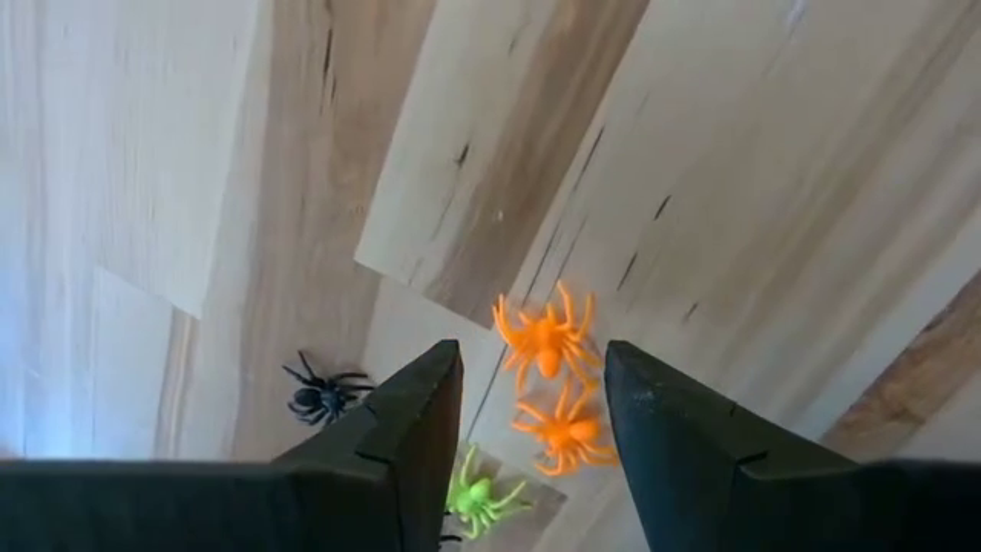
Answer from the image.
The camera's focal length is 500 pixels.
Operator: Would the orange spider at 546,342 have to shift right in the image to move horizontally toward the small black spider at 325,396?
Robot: No
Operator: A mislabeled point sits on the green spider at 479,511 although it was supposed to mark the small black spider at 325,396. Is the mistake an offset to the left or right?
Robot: Right
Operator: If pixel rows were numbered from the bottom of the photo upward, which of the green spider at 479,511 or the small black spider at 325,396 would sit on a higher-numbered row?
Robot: The small black spider
